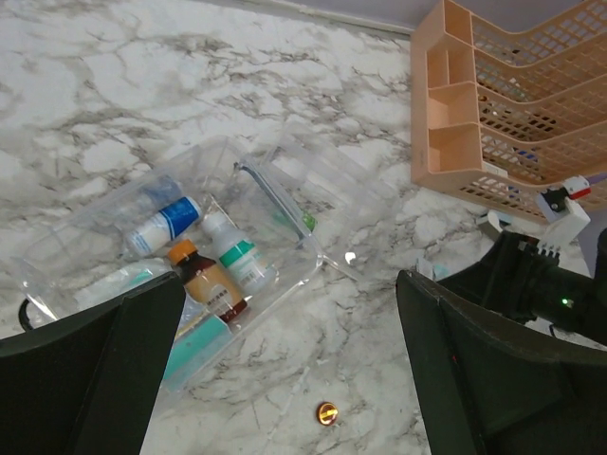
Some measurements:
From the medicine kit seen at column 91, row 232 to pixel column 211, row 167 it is 14.8 centimeters.
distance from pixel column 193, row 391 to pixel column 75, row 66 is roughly 40.1 centimeters
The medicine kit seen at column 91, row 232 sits 39.7 centimeters from the camera.
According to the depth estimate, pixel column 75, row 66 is 43.9 centimeters from the camera.
